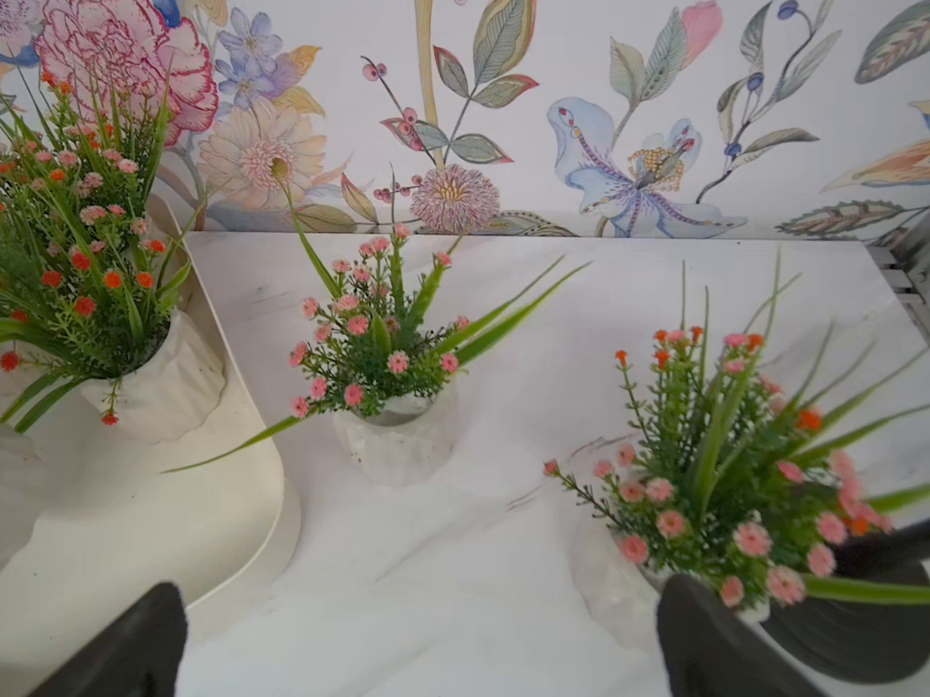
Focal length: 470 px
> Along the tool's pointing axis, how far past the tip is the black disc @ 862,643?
11.5 cm.
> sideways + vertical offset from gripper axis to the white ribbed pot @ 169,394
Left: 17.9 cm / down: 9.1 cm.
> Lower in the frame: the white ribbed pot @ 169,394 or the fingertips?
The fingertips.
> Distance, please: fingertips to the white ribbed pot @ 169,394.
30.3 cm.
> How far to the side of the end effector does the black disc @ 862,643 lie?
Right: 26.3 cm.
